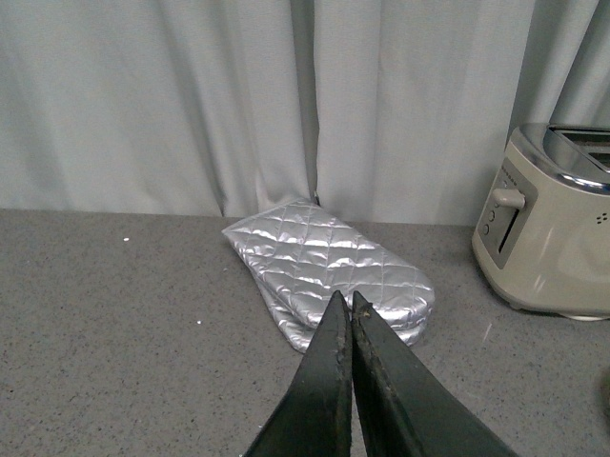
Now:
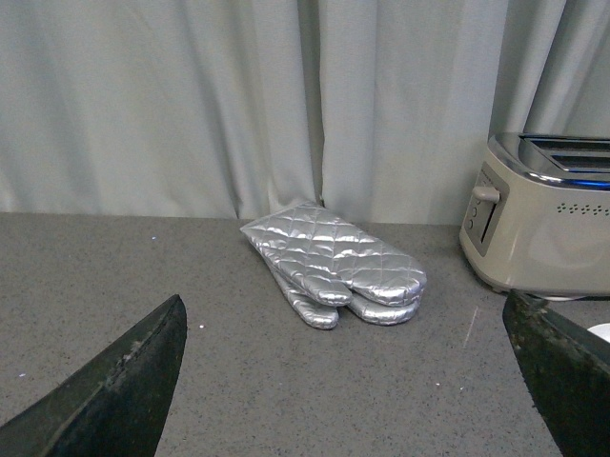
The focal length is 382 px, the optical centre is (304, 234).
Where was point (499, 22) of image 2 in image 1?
out of view
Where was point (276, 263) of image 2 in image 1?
[261, 274]
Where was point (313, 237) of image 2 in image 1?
[304, 242]
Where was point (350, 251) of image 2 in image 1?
[346, 260]
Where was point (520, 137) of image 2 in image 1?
[550, 129]
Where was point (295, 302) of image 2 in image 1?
[282, 322]
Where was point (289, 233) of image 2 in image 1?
[277, 237]
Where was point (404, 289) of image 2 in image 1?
[408, 311]
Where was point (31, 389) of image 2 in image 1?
out of view
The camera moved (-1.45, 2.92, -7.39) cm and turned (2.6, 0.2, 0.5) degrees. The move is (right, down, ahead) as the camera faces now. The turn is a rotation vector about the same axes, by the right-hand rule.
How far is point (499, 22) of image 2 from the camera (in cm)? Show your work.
In image 1: out of view, so can't triangulate
Estimated depth ≈ 49.7 cm
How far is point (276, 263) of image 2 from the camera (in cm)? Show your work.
In image 1: (261, 274)
Lens distortion: small
Without the rotation = (261, 274) rotated by (-2.6, -0.2, -0.5) degrees = (260, 292)
Shift in y = 292 − 263 = 29 px
Pixels from centre = 292 − 234 = 58 px
Depth = (focal length × move down − pixels from centre × move ahead) / shift = (382 × 2.92 − 58 × (-7.39)) / 29 = (1115.44 − (-428.62)) / 29 = 1544.06 / 29 = 53.2 cm
